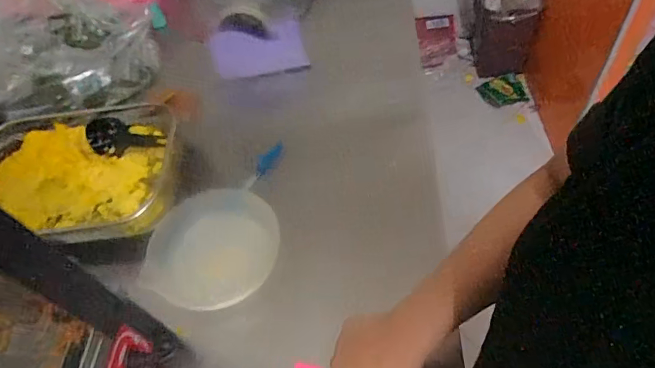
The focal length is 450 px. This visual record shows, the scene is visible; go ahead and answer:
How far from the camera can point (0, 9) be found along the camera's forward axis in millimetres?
564

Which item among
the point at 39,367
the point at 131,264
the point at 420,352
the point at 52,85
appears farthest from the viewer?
the point at 52,85

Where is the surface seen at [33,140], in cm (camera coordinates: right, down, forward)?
(-39.6, -6.0, 63.9)

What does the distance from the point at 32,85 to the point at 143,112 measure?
134 millimetres

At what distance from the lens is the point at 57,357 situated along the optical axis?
447 mm

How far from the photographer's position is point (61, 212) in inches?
26.72

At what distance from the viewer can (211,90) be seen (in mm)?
654

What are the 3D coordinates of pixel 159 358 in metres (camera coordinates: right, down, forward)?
(-0.178, 0.187, 0.503)

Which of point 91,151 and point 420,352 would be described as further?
point 91,151

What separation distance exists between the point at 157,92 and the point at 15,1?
18.2cm

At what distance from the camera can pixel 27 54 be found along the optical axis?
593 millimetres

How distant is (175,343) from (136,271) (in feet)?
0.33

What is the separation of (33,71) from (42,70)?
12 millimetres

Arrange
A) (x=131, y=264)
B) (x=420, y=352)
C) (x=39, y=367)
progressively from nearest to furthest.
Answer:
1. (x=420, y=352)
2. (x=39, y=367)
3. (x=131, y=264)

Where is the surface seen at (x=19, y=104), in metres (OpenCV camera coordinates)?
(-0.406, -0.106, 0.625)

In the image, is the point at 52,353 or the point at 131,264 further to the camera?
the point at 131,264

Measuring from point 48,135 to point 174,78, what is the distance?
0.19m

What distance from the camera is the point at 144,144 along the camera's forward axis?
0.66 m

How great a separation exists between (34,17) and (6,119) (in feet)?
0.49

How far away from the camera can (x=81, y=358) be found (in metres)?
0.46

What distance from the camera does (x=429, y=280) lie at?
1.326ft

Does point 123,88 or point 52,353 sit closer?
point 52,353

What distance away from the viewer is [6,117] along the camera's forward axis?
62.8 centimetres
